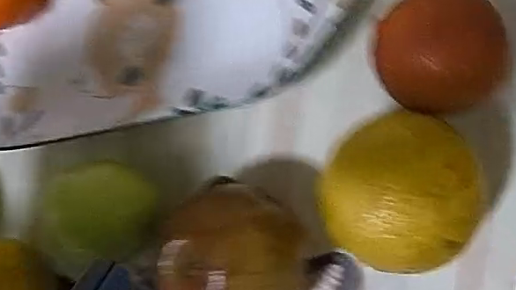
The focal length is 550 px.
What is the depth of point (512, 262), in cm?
21.9
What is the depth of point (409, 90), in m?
0.198
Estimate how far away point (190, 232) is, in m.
0.202
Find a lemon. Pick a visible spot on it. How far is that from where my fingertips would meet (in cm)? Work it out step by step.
Where the fingertips would meet: at (327, 269), depth ≈ 12.9 cm
Lemon: at (402, 186), depth ≈ 18.1 cm
Forward = object depth - fingertip depth = 18.1 - 12.9 = 5.2 cm
Right of the fingertips ≈ 2.6 cm
Down from the fingertips ≈ -1.4 cm
Distance = √(forward² + right² + down²) = √(5.2² + 2.6² + (-1.4)²) = 6.0 cm
